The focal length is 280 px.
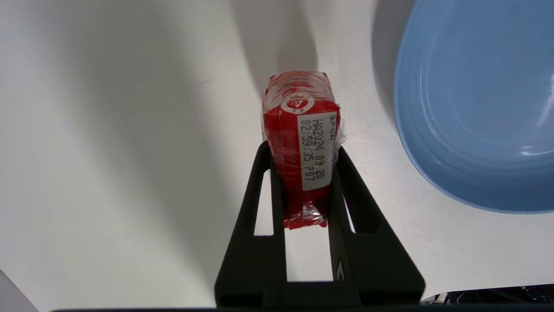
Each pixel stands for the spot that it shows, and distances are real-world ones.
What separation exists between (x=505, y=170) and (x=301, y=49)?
0.171 m

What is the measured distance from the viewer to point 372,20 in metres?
0.169

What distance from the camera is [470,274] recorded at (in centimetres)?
25.3

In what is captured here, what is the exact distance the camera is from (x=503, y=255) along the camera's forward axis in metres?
0.242

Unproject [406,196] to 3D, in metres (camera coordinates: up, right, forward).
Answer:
(-0.029, 0.100, 0.221)

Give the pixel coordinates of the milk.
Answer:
(301, 151)

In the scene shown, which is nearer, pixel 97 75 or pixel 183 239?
pixel 97 75

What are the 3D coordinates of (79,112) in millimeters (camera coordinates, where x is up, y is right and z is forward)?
(35, -149, 205)

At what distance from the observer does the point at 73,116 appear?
207 millimetres

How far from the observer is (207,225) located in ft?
0.805

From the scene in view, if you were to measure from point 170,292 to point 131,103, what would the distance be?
0.198m

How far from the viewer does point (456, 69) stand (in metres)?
0.176

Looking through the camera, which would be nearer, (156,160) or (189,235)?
(156,160)

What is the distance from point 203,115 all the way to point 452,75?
0.169m

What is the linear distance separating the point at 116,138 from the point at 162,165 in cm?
3.9

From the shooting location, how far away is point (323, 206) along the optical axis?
109mm

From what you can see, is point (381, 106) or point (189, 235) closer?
point (381, 106)

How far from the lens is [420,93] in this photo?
0.178 m
